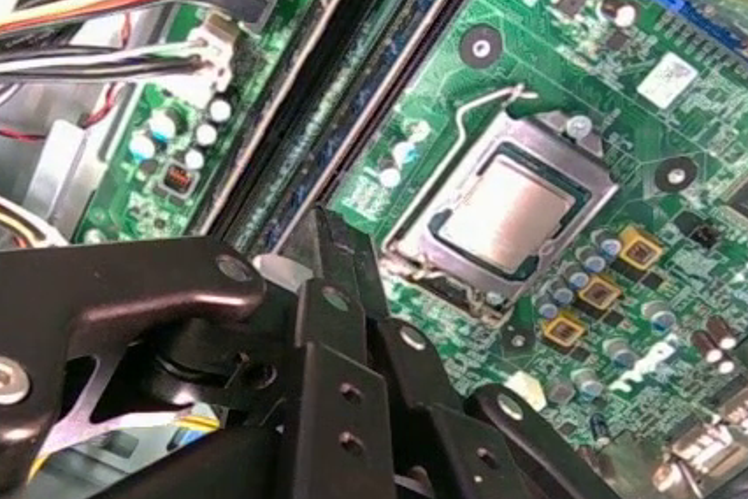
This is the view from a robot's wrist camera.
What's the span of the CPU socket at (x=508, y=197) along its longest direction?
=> About 0.071 metres
